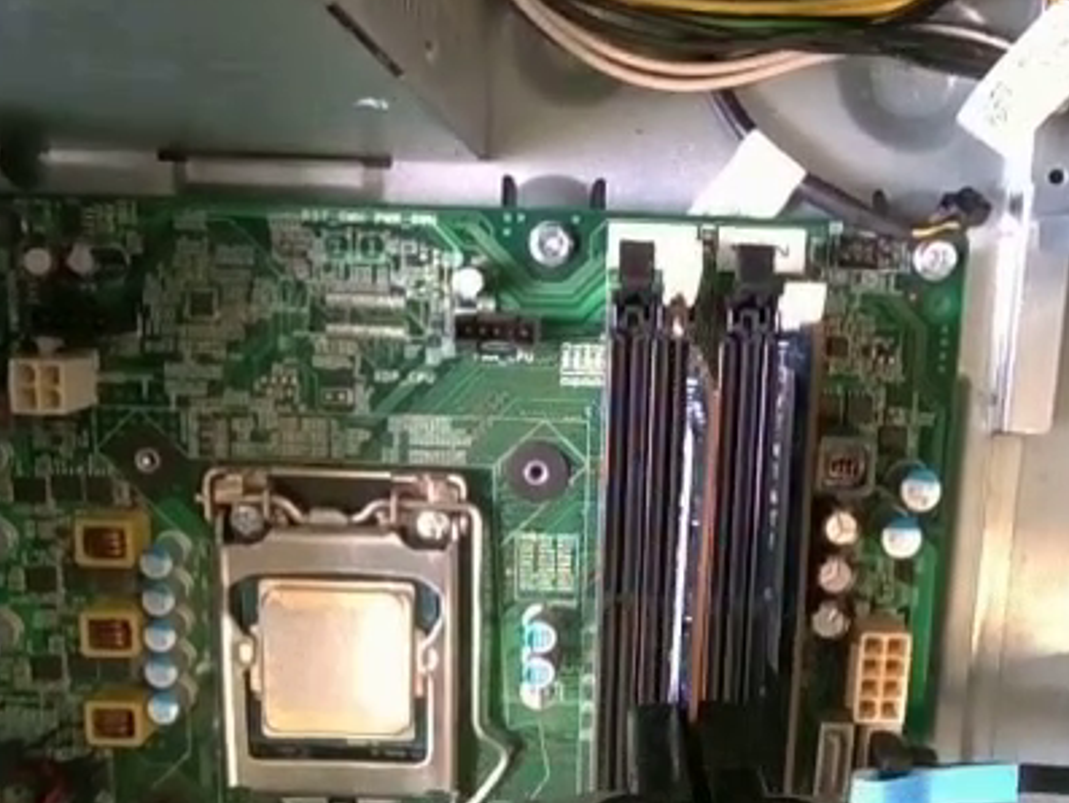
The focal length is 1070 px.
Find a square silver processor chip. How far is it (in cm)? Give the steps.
Position in the image: (340, 642)
Endpoints: (257, 660), (416, 660)
Size in the image = 416 - 257 = 159 px
True size: about 3.1 cm
Distance from the camera = focal length * true size / size in the image = 1070 * 3.1 / 159 = 20.9 cm
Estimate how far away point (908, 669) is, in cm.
21.4
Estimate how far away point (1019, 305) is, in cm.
20.7
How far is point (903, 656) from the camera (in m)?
0.20
